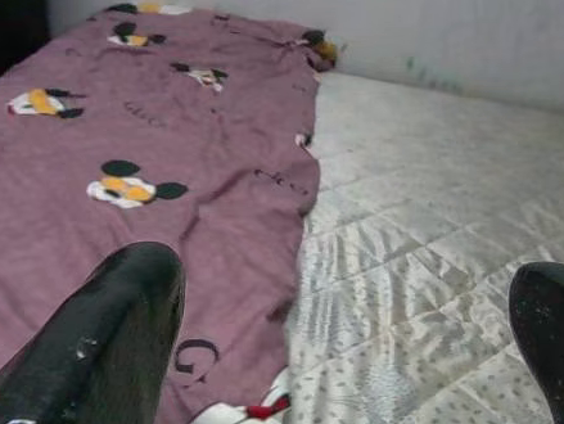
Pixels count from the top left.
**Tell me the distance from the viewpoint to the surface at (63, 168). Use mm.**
788 mm.

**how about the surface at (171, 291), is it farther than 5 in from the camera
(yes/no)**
No.

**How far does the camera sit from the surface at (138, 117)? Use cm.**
96.2 cm.

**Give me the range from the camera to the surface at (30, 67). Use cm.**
109.5 cm.

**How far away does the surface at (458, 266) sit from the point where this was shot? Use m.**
0.714 m.

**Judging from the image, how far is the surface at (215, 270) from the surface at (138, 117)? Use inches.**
18.2 in.

